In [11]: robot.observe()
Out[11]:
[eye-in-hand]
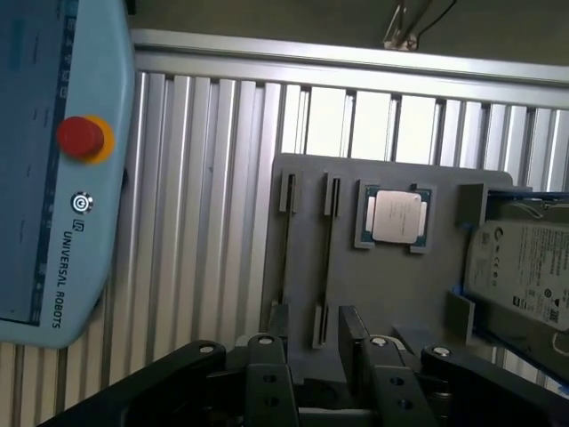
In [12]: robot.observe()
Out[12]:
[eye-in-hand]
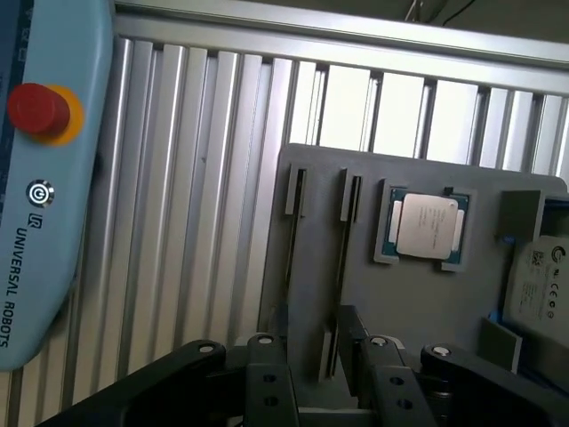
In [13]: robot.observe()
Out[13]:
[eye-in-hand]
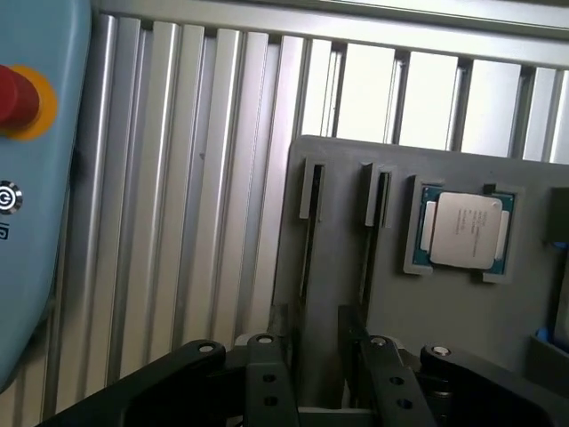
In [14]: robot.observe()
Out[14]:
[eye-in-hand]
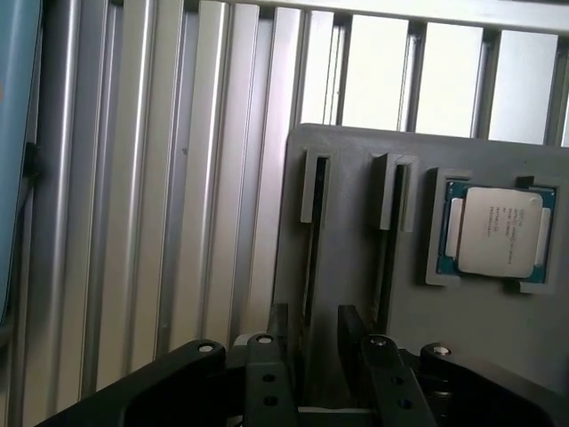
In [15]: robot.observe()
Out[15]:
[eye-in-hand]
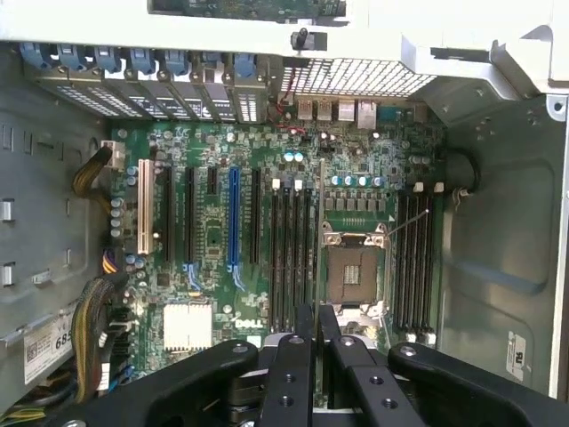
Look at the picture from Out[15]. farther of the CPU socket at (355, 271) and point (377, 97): The CPU socket at (355, 271)
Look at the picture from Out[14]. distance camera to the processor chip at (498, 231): 16.7cm
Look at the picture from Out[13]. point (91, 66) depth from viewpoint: 22.0cm
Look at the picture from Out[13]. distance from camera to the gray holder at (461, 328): 21.7cm
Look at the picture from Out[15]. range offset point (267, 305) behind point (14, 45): 14.5cm
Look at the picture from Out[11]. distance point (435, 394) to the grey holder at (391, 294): 21.9cm
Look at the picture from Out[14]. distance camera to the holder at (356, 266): 18.3cm
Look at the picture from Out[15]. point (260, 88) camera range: 23.1cm
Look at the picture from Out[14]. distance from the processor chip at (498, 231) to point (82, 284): 21.9cm
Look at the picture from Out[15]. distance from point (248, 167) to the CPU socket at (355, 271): 14.7cm
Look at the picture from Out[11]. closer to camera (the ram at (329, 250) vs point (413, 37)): The ram at (329, 250)
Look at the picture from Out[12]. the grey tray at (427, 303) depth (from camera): 25.4cm
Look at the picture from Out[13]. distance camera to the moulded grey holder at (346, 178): 21.5cm
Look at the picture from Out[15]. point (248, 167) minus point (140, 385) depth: 25.3cm
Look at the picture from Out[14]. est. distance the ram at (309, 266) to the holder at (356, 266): 2.5cm
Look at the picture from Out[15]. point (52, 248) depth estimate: 25.3cm
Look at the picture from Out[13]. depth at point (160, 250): 22.6cm
